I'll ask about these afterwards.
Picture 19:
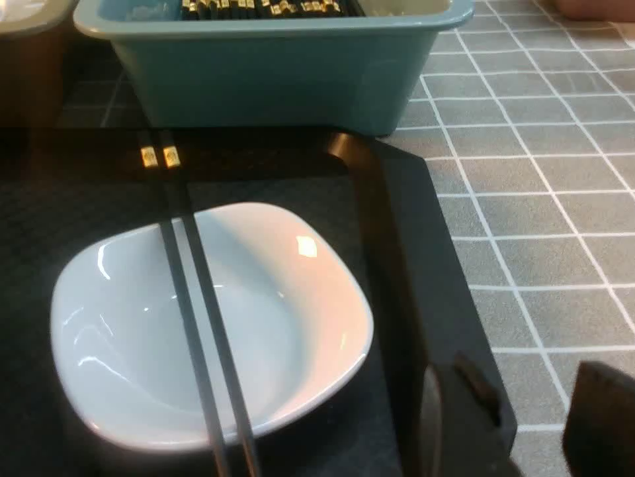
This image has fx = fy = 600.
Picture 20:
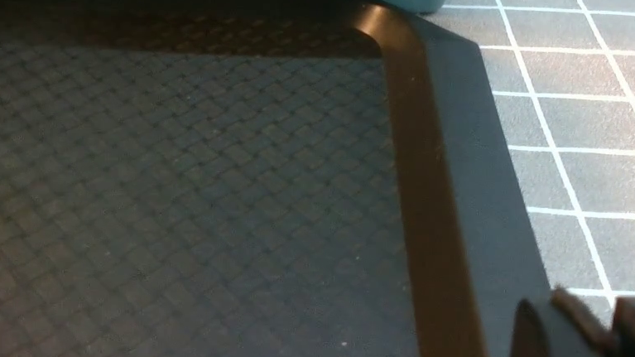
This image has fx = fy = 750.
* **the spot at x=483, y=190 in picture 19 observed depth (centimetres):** 38
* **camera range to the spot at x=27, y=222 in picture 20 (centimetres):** 28
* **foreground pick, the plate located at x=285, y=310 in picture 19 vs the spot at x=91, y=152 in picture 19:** plate located at x=285, y=310 in picture 19
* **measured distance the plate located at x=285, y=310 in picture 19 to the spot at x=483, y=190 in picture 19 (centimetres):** 17
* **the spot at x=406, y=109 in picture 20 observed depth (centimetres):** 33
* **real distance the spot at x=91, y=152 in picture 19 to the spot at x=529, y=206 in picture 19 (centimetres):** 28
